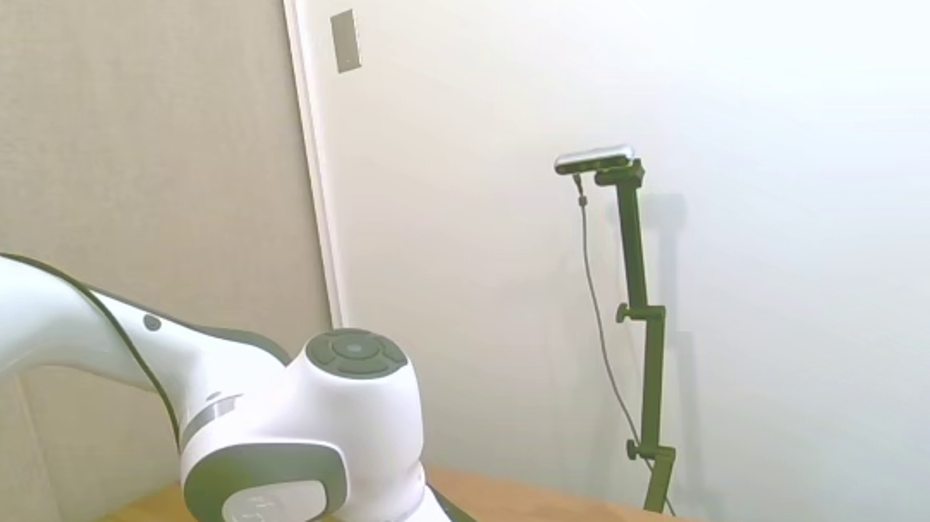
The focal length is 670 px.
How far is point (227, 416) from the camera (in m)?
0.456
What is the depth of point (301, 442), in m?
0.445
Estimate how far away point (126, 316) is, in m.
0.488
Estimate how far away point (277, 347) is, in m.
0.563
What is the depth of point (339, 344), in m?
0.462
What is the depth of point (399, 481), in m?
0.492
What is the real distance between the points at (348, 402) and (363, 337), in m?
0.055
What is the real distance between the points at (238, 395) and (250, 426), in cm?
3.8
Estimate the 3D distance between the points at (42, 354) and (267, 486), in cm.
17.7
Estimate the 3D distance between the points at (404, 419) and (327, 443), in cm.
5.6
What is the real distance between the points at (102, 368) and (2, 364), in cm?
10.4
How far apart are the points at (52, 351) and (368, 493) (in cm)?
24.1
